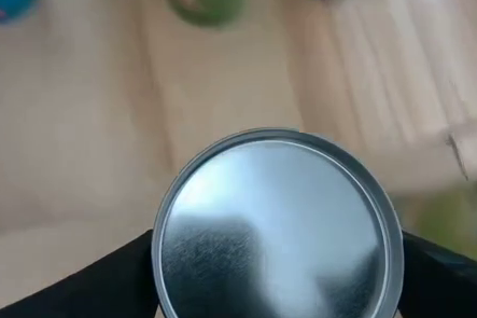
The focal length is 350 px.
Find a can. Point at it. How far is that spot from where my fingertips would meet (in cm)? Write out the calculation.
Where the fingertips would meet: at (279, 242), depth ≈ 10.9 cm
Can: at (277, 238), depth ≈ 9.5 cm
Ahead = object depth - fingertip depth = 9.5 - 10.9 = -1.4 cm
Right of the fingertips ≈ -0.2 cm
Down from the fingertips ≈ -0.3 cm
Distance = √(ahead² + right² + down²) = √((-1.4)² + (-0.2)² + (-0.3)²) = 1.4 cm
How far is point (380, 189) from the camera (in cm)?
9.9
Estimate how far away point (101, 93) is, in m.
0.260
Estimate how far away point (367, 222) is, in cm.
9.8
